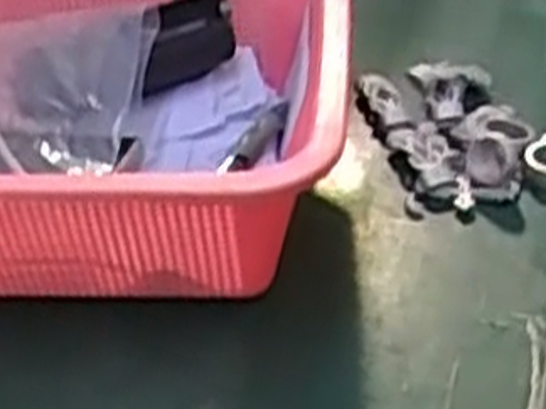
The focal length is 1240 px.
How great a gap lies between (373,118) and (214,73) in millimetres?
83

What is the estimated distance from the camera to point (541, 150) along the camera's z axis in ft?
1.864

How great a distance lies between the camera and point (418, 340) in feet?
1.579

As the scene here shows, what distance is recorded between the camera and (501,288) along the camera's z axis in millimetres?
504

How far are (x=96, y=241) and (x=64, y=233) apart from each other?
0.014 m

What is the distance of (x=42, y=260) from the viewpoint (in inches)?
18.86

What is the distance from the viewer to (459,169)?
560mm

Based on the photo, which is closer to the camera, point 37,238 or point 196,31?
point 37,238

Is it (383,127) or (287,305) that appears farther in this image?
(383,127)

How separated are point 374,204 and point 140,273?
126 mm

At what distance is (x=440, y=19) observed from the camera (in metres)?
0.688

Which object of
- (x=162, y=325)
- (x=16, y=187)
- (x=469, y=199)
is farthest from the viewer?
(x=469, y=199)

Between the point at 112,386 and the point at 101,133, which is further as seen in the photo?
the point at 101,133

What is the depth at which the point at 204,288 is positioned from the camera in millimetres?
492

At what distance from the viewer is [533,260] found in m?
0.525

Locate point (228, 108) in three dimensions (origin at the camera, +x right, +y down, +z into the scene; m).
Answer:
(-0.021, -0.044, 0.572)

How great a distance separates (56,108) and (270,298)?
0.130m

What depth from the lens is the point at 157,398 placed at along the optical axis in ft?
1.522

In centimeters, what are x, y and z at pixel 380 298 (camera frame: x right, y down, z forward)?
(4.3, 3.8, 50.8)

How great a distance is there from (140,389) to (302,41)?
0.182 m

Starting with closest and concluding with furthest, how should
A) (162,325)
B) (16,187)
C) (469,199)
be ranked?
(16,187)
(162,325)
(469,199)

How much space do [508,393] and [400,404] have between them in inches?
1.59

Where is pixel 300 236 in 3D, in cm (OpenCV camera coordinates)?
(1.2, 1.4, 52.8)
